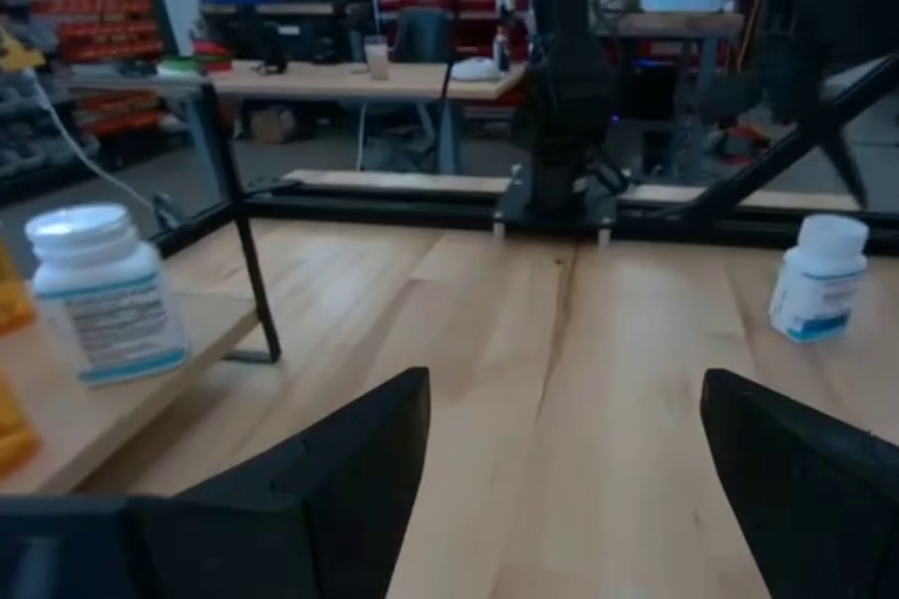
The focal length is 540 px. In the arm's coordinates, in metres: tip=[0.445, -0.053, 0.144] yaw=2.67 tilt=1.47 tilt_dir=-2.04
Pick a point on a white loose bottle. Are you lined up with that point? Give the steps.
White loose bottle: at (819, 277)
Going straight down, the gripper lands: below the picture
Offset right in the picture ≈ 0.187 m
Offset up in the picture ≈ 0.246 m
Picture right, in the arm's axes = (cos(yaw), sin(yaw)) = (cos(2.67), sin(2.67)) = (-0.891, 0.454)
Picture up, in the arm's axes = (-sin(yaw), cos(yaw)) = (-0.454, -0.891)
Move = offset right · picture right + offset up · picture up = 0.187 · (-0.891, 0.454) + 0.246 · (-0.454, -0.891) = (-0.278, -0.134) m
Goal = tip + move = (0.445, -0.053) + (-0.278, -0.134) = (0.167, -0.187) m
Distance to move = √((-0.278)² + (-0.134)²) = 0.309 m
Lined up (within 0.02 m)? 0.309 ≥ 0.02, so no
